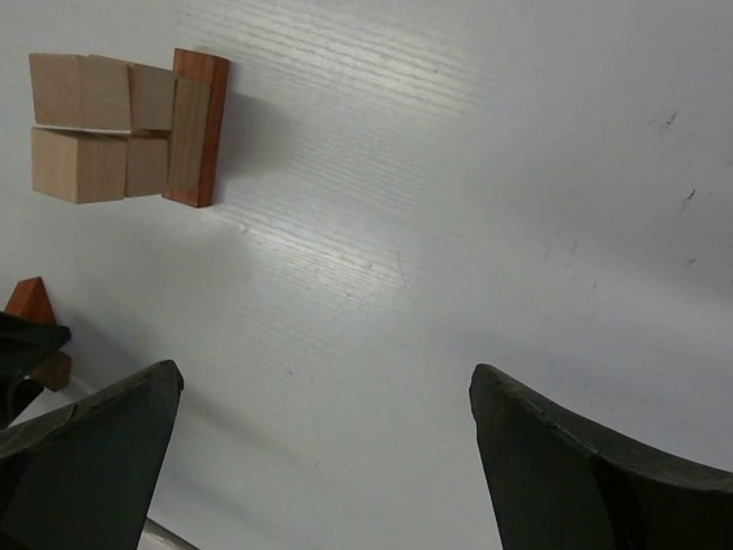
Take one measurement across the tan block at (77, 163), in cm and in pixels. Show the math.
Real size ≈ 3.2 cm
Opposite edges: (75, 202), (80, 132)
Size in the image = √((80 − 75)² + (202 − 132)²) = 70 px
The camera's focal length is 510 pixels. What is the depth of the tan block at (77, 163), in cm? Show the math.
Depth = focal length × real size ÷ size in the image = 510 × 3.2 ÷ 70 = 23.3 cm
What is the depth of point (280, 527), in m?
0.387
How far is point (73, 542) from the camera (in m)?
0.093
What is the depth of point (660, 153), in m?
0.233
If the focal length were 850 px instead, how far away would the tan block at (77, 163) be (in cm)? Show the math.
Depth = focal length × real size ÷ size in the image = 850 × 3.2 ÷ 70 = 38.9 cm
